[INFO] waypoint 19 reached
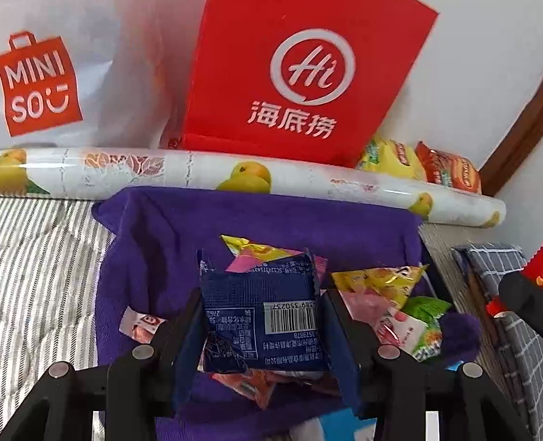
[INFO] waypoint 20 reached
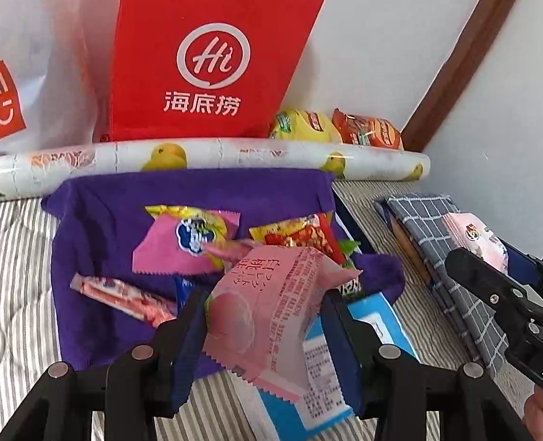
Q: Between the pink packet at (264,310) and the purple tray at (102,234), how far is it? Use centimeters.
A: 23.1 cm
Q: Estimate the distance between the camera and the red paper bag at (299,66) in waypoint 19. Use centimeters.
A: 25.4 cm
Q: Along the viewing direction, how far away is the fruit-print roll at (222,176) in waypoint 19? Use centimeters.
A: 27.0 cm
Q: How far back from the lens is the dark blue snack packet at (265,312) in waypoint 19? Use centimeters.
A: 10.4 cm
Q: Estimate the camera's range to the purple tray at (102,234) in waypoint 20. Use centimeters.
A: 26.1 cm
